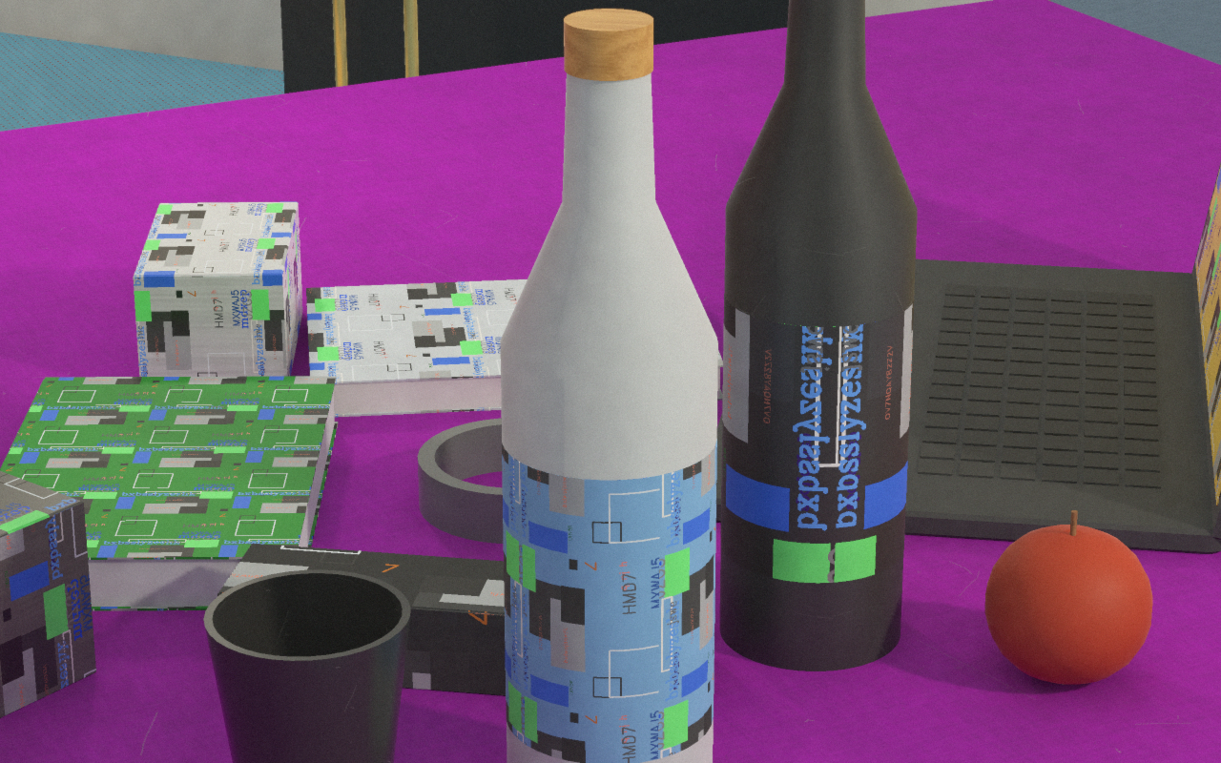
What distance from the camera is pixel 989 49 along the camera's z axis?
6.846ft

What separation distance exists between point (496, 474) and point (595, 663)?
36.5 cm

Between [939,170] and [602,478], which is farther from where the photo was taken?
[939,170]

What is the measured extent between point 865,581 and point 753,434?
0.078 metres

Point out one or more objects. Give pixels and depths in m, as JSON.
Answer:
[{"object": "bottle", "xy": [609, 445], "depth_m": 0.975}, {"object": "book", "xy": [179, 475], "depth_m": 1.299}]

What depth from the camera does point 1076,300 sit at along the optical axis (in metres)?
1.549

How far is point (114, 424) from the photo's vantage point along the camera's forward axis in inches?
53.34

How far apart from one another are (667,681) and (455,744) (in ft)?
0.442

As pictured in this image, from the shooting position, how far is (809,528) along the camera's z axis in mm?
1150

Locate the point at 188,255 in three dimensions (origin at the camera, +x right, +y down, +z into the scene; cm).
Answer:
(-21.5, -6.4, 146.4)

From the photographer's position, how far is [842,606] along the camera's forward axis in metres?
1.164

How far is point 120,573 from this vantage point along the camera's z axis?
4.010 ft

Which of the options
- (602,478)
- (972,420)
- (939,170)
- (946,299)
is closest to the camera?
(602,478)

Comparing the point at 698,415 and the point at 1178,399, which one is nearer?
the point at 698,415

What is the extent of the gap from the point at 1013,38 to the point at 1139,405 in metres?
0.755

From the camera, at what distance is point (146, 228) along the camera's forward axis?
170.6 centimetres

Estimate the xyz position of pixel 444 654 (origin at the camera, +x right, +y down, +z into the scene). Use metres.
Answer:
(-0.067, 0.109, 1.151)

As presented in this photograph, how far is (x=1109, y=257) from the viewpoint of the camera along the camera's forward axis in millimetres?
1654
